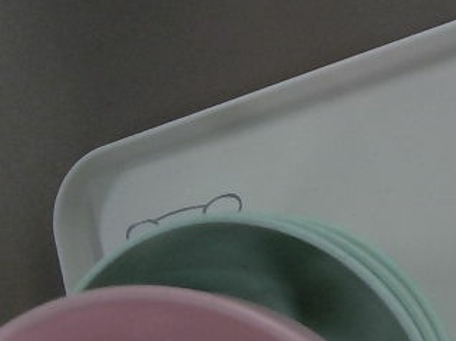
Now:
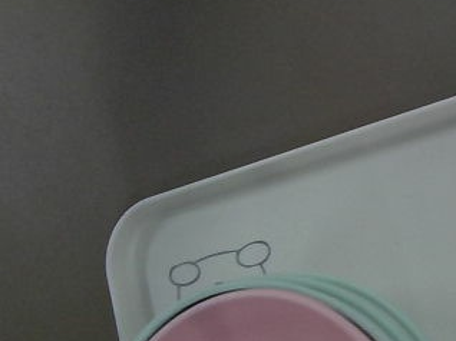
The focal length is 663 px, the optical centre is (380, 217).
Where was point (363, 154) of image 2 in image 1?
[346, 92]
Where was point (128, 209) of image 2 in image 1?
[76, 163]
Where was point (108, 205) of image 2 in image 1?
[55, 161]
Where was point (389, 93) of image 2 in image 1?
[375, 25]
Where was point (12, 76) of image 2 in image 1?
out of view
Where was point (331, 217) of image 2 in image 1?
[311, 164]
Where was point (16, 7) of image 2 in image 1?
out of view
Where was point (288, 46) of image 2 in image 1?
out of view
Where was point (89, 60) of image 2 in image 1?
out of view
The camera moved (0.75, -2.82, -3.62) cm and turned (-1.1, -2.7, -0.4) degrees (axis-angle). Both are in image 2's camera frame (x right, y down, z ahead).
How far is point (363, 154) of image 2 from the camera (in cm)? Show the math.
Same point in image 1: (346, 92)
Lens distortion: small
Corrected for the turn = (346, 92) rotated by (1.1, 2.7, 0.4) degrees = (378, 79)
Parallax in y = 79 - 154 = -75 px
Pixels from centre = 79 - 217 = -138 px
Depth = (focal length * move down - pixels from centre * move ahead) / parallax = (663 * (-2.82) - (-138) * (-3.62)) / (-75) = (-1869.66 - 499.56) / (-75) = -2369.22 / (-75) = 31.6 cm
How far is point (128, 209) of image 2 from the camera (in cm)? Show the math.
Same point in image 1: (76, 163)
Lens distortion: small
Corrected for the turn = (76, 163) rotated by (1.1, 2.7, 0.4) degrees = (113, 149)
Parallax in y = 149 - 209 = -60 px
Pixels from centre = 149 - 217 = -68 px
Depth = (focal length * move down - pixels from centre * move ahead) / parallax = (663 * (-2.82) - (-68) * (-3.62)) / (-60) = (-1869.66 - 246.16) / (-60) = -2115.82 / (-60) = 35.3 cm
